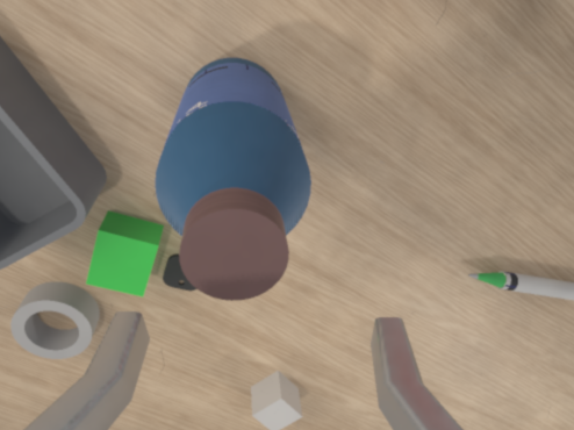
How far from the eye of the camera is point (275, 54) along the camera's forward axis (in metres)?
0.244

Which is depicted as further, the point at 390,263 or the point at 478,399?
the point at 478,399

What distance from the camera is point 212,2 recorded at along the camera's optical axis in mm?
230

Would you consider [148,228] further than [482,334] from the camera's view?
No

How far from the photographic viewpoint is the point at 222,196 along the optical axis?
0.129m

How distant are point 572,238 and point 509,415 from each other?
178 mm

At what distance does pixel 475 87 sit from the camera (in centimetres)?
26.4

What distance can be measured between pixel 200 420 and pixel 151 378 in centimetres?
5.8

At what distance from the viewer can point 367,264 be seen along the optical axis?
12.36 inches

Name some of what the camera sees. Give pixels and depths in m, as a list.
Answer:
- block [124,253]: 0.265 m
- bottle [234,179]: 0.139 m
- marker [532,285]: 0.322 m

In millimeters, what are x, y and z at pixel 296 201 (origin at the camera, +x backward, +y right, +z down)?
(-158, 3, -4)

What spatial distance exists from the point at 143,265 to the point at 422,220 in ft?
0.571

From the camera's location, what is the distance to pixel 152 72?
243 millimetres

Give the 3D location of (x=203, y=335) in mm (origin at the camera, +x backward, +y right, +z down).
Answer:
(-329, -58, 84)

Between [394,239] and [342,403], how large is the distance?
0.155 m

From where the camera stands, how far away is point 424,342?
354mm

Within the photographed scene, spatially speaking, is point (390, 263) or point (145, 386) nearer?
point (390, 263)

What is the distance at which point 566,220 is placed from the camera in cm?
31.3
